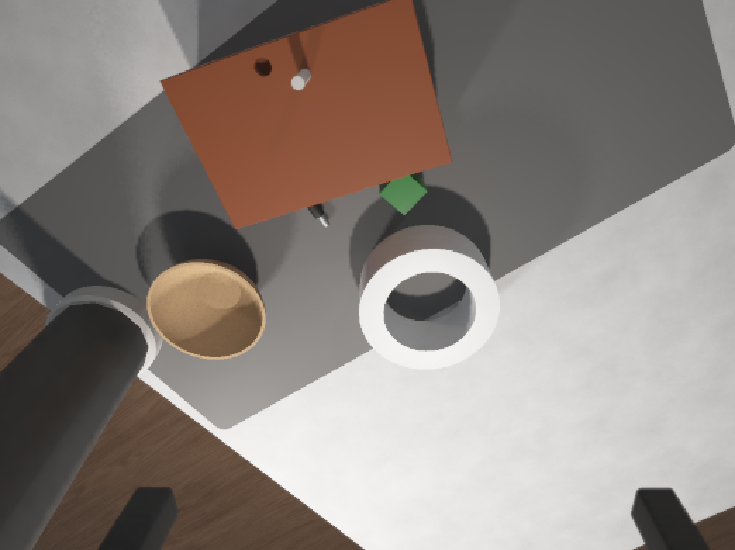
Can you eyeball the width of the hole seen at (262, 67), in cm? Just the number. 1.0
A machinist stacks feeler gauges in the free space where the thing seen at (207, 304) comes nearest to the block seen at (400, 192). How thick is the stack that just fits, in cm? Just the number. 12.4
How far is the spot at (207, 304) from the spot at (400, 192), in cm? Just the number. 20.2
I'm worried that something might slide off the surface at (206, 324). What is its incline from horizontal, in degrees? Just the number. 46
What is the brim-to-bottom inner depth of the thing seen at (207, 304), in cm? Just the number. 3.7
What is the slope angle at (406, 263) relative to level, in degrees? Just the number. 1
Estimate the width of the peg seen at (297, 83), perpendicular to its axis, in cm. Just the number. 0.7
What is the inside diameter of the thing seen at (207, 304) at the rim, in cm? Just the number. 8.7
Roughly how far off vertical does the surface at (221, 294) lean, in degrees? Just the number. 90
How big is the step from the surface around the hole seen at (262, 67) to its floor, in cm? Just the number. 0.7
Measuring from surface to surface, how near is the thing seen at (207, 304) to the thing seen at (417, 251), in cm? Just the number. 7.7
